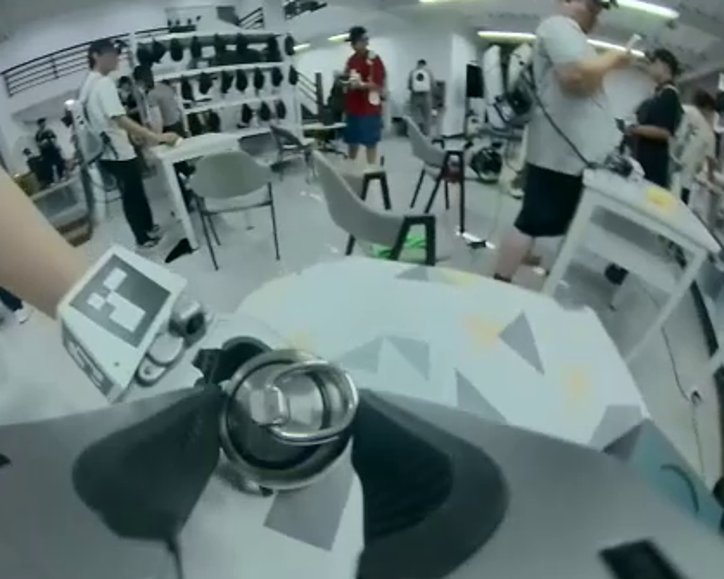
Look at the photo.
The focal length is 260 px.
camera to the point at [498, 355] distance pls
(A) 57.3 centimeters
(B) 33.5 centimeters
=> (B)
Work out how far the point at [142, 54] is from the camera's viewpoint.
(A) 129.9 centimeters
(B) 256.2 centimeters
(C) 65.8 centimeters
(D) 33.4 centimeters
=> (A)
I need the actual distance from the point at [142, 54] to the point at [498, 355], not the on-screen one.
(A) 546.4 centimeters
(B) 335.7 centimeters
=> (B)
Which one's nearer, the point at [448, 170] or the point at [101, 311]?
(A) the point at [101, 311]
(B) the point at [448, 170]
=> (A)
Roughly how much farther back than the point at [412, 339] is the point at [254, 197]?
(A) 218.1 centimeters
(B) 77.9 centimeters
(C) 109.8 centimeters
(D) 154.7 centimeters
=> (C)
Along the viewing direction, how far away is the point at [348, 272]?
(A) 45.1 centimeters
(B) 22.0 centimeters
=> (A)
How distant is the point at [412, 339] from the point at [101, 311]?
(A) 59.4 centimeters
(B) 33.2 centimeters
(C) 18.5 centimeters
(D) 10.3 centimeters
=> (B)
